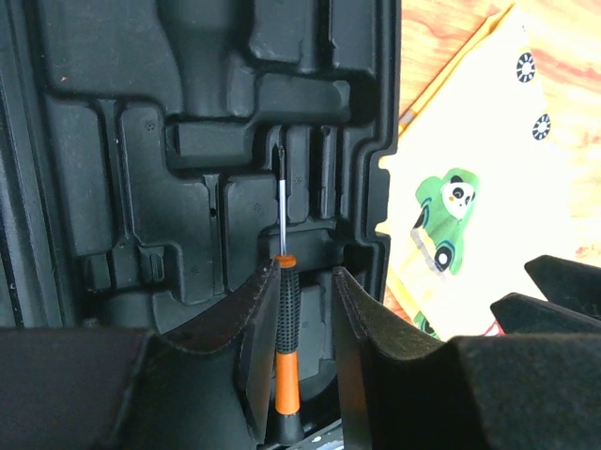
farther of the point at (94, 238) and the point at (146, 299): point at (146, 299)
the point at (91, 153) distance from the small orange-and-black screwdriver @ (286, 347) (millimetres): 113
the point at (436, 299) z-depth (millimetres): 262
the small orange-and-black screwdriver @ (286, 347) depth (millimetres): 170
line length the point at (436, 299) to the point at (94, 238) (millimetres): 221
